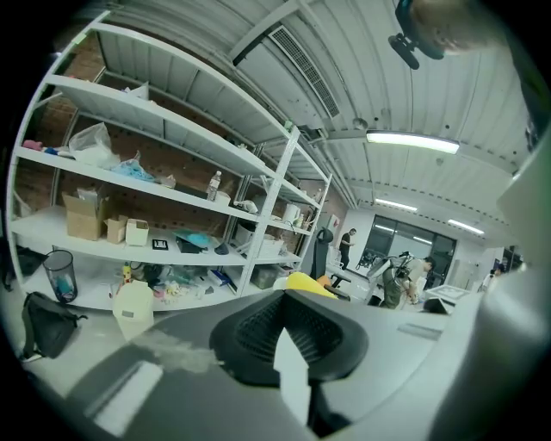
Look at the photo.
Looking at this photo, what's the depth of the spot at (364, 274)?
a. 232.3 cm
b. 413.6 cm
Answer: b.
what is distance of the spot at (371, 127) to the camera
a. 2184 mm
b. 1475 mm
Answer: b.
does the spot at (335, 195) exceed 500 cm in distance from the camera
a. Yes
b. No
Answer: b.
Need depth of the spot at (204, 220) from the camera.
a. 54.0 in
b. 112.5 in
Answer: a.
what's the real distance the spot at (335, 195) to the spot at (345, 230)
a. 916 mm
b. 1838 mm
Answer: b.
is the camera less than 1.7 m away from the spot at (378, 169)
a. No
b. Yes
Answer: a.
